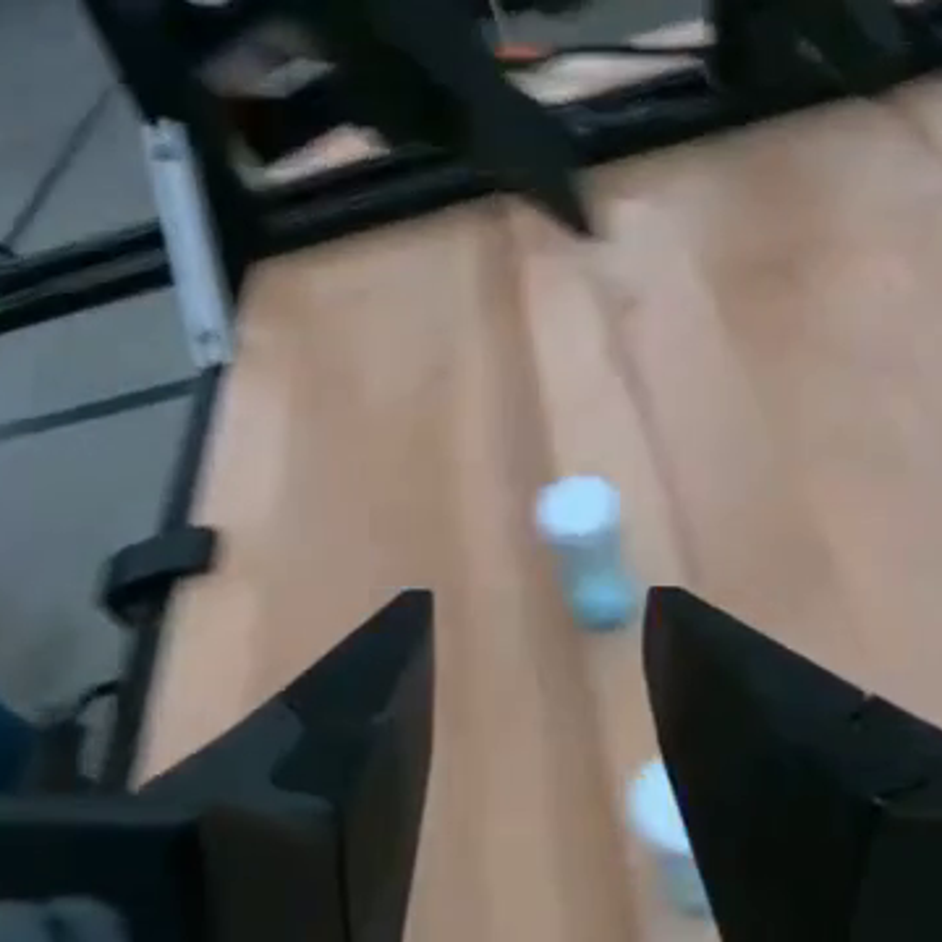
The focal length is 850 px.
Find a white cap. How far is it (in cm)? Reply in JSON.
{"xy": [576, 508], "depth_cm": 28.3}
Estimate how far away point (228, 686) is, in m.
0.351
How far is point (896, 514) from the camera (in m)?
0.319
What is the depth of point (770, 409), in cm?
37.1
